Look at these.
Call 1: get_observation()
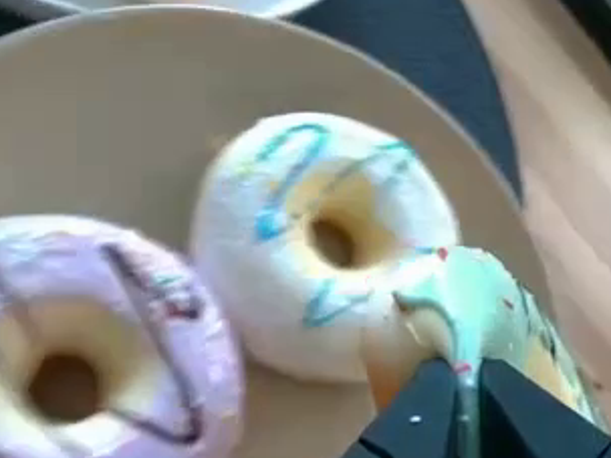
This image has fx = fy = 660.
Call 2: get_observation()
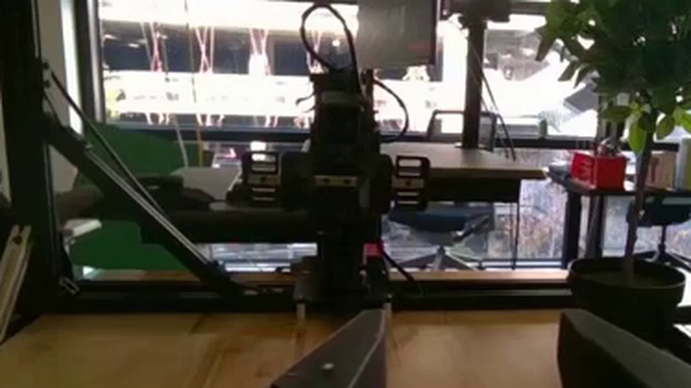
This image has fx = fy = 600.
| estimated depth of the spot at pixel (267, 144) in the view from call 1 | 0.201 meters |
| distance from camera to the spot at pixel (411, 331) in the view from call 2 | 0.704 meters |
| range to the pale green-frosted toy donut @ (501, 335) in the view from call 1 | 0.111 meters |
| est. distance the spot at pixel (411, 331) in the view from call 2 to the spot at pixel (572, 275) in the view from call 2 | 0.200 meters |
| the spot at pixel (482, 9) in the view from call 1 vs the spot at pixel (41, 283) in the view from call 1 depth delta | 0.151 meters |
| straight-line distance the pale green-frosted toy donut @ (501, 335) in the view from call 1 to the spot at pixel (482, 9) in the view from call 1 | 0.241 meters |
